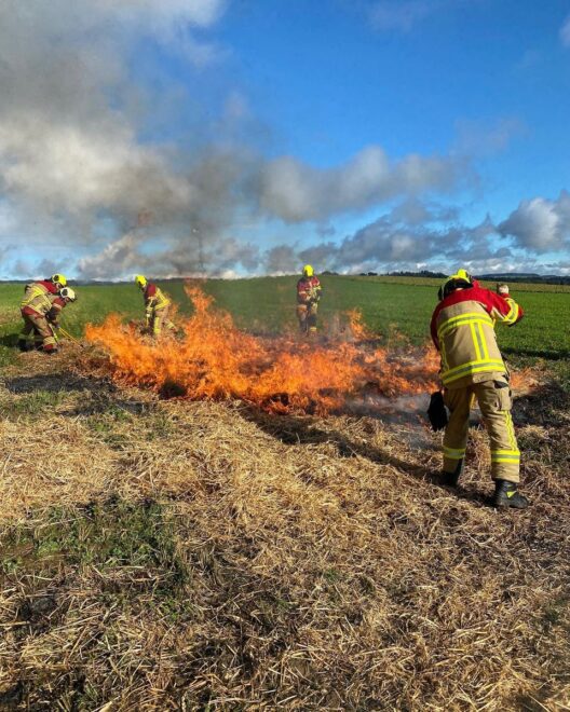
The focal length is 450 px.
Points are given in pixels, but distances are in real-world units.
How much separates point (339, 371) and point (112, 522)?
5.47 m

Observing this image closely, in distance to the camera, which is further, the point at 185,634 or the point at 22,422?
the point at 22,422

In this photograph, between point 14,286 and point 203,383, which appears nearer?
point 203,383

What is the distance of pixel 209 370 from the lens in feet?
26.0

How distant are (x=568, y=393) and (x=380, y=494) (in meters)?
5.15

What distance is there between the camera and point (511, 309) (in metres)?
5.11

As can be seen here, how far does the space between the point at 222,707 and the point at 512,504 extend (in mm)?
3402

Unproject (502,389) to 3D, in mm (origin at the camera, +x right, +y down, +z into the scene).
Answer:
(2161, 338, 4480)

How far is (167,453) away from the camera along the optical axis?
5.12 metres

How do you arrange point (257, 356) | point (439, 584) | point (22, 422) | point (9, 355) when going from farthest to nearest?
point (9, 355), point (257, 356), point (22, 422), point (439, 584)

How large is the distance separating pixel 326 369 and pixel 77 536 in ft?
18.3

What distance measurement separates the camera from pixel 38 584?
3.27m

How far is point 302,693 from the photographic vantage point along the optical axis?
2.47 metres

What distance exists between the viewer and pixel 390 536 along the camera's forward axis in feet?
13.1

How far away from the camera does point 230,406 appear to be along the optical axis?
714 centimetres

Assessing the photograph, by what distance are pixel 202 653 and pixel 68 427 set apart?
389 centimetres

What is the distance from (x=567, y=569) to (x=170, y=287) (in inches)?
717

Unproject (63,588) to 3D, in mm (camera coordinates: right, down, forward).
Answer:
(-1570, 1646, 3191)

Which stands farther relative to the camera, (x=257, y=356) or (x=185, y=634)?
(x=257, y=356)

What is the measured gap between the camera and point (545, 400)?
7.63 m

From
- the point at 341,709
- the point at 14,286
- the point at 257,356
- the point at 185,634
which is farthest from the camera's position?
the point at 14,286

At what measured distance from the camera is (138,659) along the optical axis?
2.63 meters

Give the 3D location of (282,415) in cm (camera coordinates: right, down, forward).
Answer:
(-4, 92, 694)
